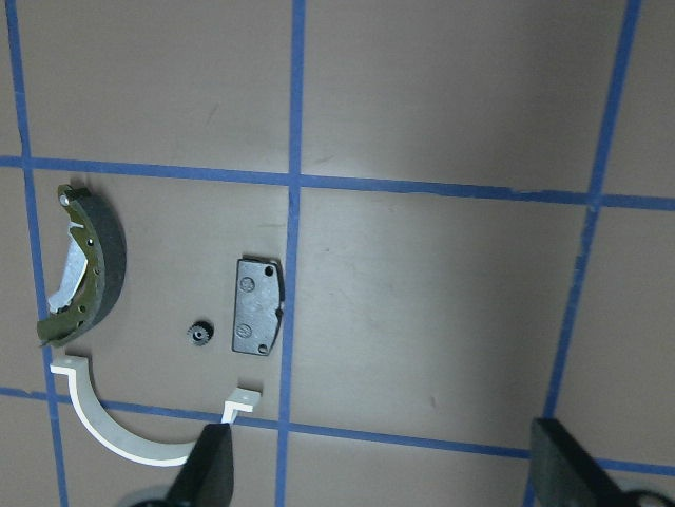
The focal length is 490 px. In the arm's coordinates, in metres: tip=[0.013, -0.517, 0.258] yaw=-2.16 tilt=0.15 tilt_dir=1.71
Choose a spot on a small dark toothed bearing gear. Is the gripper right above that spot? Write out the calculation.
Small dark toothed bearing gear: at (200, 332)
Where the gripper would land: (391, 256)
Error right in the picture ≈ -0.172 m
Error up in the picture ≈ -0.070 m
Picture right, in the arm's axes = (cos(yaw), sin(yaw)) = (cos(-2.16), sin(-2.16)) = (-0.556, -0.831)
Picture up, in the arm's axes = (-sin(yaw), cos(yaw)) = (0.831, -0.556)
Move = error right × picture right + error up × picture up = -0.172 × (-0.556, -0.831) + (-0.070) × (0.831, -0.556) = (0.037, 0.182) m
Target = tip + move = (0.013, -0.517) + (0.037, 0.182) = (0.050, -0.335) m
Distance to move = √(0.037² + 0.182²) = 0.186 m
Lined up (within 0.02 m)? 0.186 ≥ 0.02, so no
